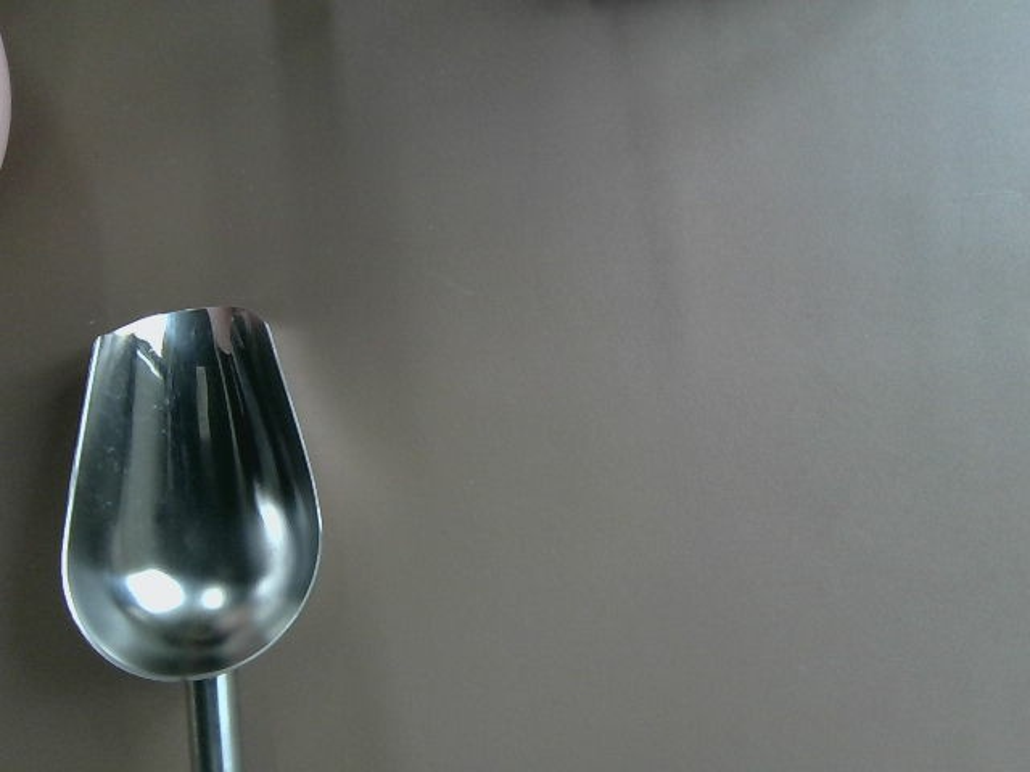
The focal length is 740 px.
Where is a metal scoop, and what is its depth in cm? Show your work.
Location: (195, 523)
Opposite edges: (175, 679), (219, 307)
Span in pixels = sqrt((219 - 175)**2 + (679 - 307)**2) = 375 px
True span ~ 14.9 cm
Depth = focal length * true span / span in pixels = 740 * 14.9 / 375 = 29.4 cm
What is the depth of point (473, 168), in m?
0.336
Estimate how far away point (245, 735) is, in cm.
32.5
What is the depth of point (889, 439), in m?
0.349
